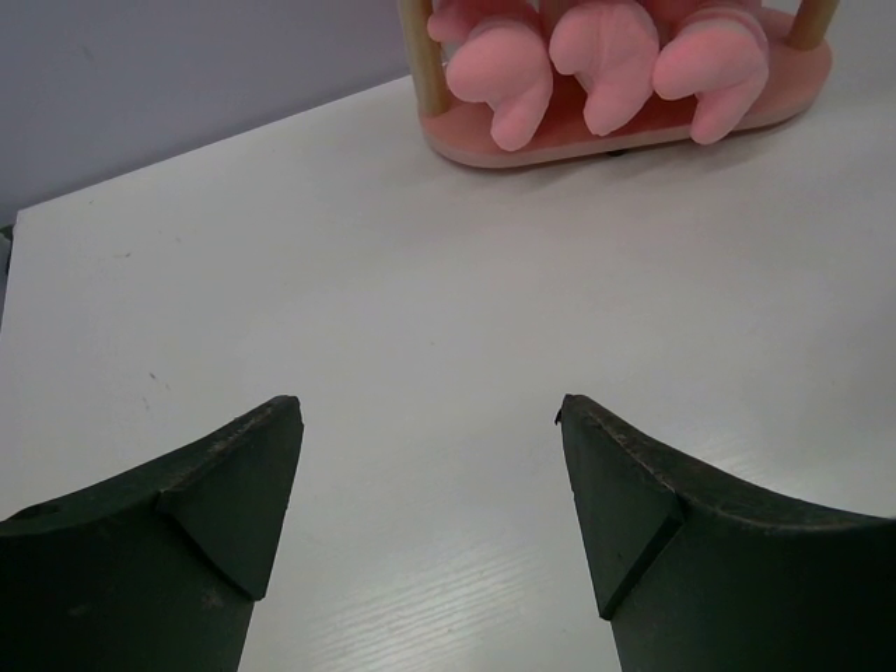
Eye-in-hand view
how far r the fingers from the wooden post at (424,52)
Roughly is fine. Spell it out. seventeen inches
